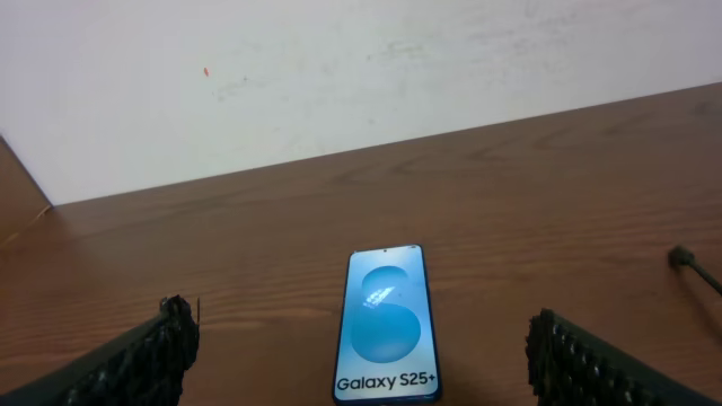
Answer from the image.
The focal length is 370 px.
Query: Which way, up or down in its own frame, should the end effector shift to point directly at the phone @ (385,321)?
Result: down
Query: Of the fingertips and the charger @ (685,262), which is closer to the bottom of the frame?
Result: the fingertips
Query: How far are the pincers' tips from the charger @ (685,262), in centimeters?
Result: 32.2 centimeters
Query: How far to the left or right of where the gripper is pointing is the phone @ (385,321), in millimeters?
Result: 17 millimeters to the right
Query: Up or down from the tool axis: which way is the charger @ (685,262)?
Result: down
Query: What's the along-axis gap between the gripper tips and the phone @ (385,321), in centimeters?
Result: 14.9 centimeters
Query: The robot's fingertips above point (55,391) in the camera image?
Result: yes
